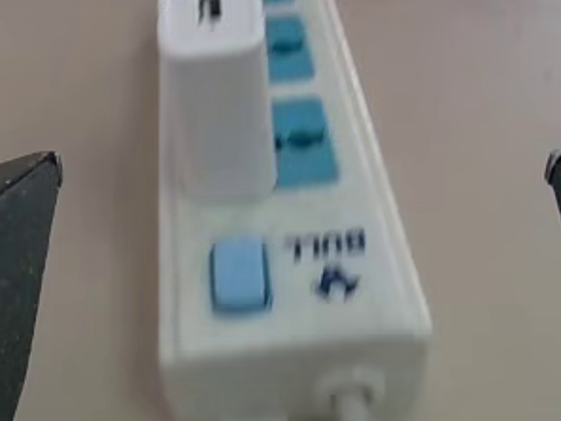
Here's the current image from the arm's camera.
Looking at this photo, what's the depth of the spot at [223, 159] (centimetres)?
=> Roughly 17.0 centimetres.
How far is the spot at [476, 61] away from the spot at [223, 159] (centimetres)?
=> ~13.5 centimetres
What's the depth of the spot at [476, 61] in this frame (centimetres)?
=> The spot at [476, 61] sits about 26.8 centimetres away.
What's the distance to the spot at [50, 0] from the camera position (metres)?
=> The camera is 0.300 metres from the spot at [50, 0].
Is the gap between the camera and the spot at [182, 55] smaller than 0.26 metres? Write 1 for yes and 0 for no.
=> 1
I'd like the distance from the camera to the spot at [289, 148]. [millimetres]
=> Its depth is about 190 millimetres.
